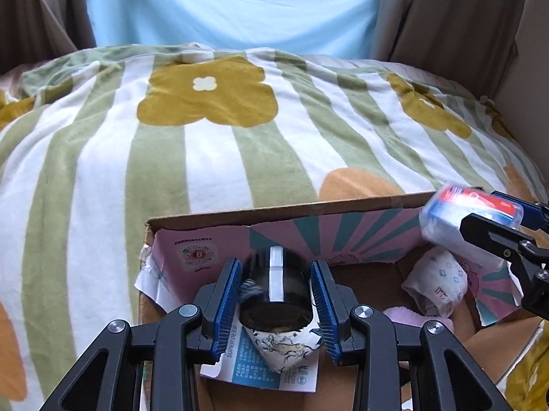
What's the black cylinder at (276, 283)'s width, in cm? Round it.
Approximately 3 cm
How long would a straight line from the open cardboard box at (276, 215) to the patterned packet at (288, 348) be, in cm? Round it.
Approximately 9 cm
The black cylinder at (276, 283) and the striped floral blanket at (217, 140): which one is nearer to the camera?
The black cylinder
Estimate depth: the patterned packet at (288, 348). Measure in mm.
Approximately 140 mm
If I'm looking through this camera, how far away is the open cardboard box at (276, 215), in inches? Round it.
Approximately 6 in
